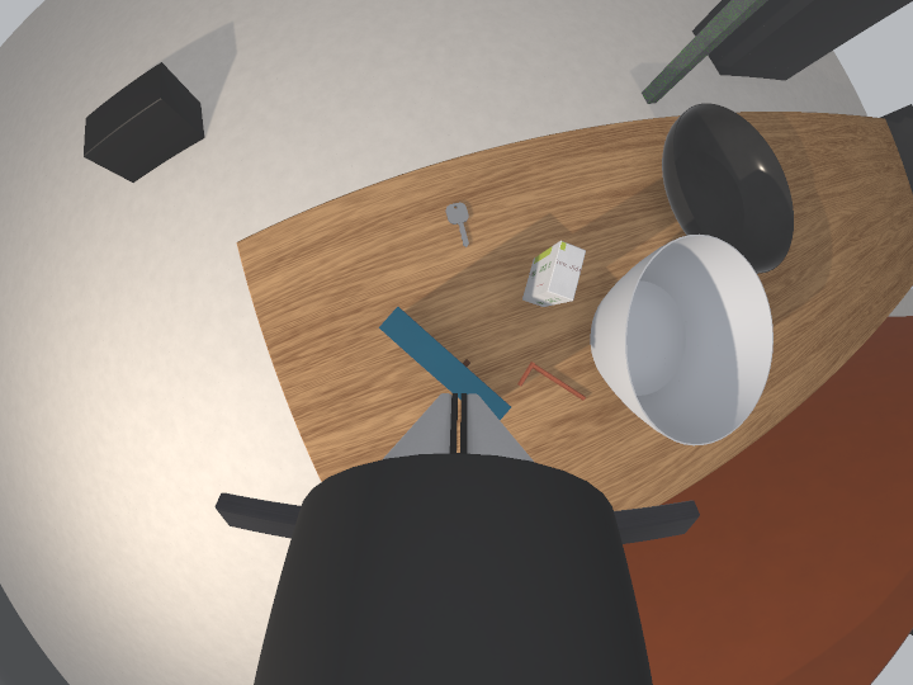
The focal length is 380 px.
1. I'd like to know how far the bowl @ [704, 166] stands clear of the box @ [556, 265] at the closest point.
7 inches
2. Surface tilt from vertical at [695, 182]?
90°
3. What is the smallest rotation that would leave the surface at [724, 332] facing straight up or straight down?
77°
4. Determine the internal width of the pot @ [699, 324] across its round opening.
8 inches
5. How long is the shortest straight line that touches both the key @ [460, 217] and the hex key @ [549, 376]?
6 inches
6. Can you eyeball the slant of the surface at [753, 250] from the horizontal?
45°
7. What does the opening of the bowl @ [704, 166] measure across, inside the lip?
10 inches
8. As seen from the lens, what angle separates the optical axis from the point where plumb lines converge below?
5°
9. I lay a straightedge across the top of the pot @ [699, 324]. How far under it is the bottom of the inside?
5 inches
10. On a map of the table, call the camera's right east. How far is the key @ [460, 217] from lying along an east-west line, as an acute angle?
75°
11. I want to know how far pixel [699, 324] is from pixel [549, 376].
9 inches
